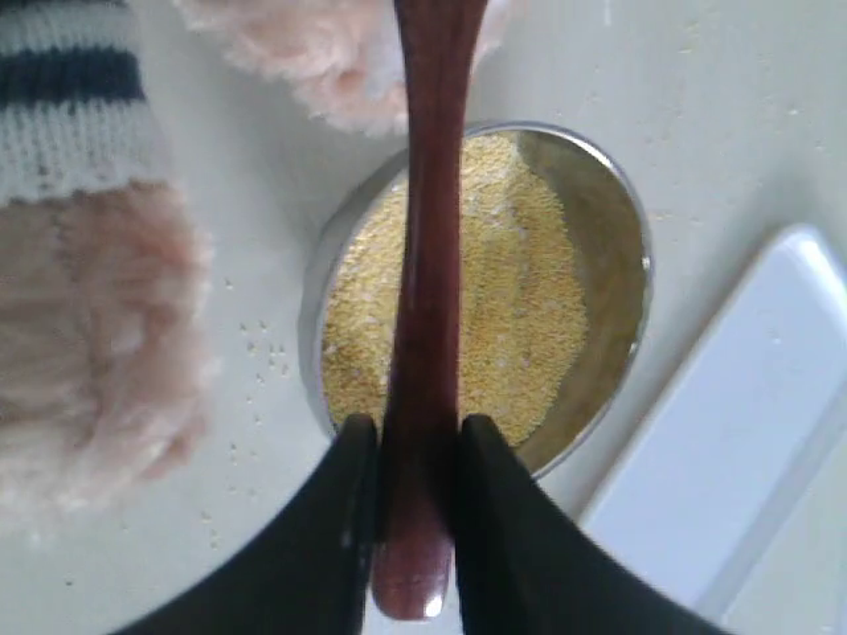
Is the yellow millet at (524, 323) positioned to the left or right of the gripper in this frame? right
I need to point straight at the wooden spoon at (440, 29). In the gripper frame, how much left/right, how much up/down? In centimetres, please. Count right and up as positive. (0.4, 7.4)
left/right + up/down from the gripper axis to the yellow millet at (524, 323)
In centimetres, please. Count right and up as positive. (4.4, -3.3)
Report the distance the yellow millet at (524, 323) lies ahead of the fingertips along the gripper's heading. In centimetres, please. 14.1
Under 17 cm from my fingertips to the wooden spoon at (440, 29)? yes
